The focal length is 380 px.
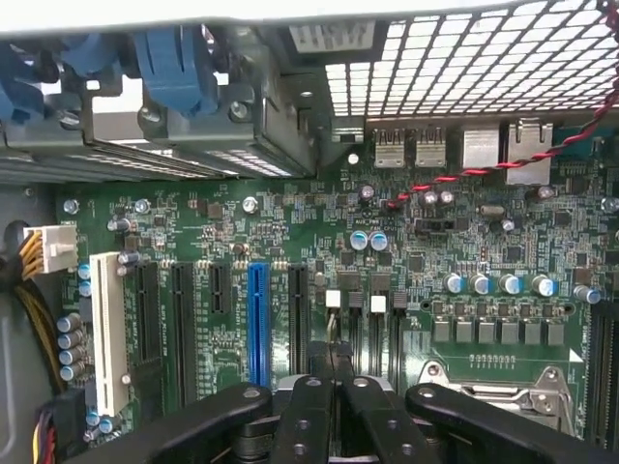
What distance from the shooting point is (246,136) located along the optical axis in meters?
0.08

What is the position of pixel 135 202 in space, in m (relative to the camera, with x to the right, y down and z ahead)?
(-0.091, -0.018, 0.201)

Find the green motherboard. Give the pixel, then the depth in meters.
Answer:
[291, 243], 0.193 meters

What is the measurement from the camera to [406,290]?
0.617ft

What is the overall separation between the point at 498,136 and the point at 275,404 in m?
0.13

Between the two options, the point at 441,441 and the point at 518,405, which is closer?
the point at 441,441

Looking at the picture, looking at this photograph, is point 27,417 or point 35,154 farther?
point 27,417

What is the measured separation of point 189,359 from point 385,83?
168 mm

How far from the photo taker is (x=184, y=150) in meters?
0.10

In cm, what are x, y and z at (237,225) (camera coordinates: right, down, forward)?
(-3.6, -0.6, 19.6)

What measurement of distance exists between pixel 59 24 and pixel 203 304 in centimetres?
17.2

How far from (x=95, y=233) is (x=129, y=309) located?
45 mm

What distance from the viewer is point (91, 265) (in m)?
0.19

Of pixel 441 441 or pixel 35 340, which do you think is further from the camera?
pixel 35 340

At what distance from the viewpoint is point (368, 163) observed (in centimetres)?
18.3

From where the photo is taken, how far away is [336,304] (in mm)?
174

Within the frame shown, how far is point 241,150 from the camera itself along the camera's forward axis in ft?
0.32

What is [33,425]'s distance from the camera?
7.95 inches
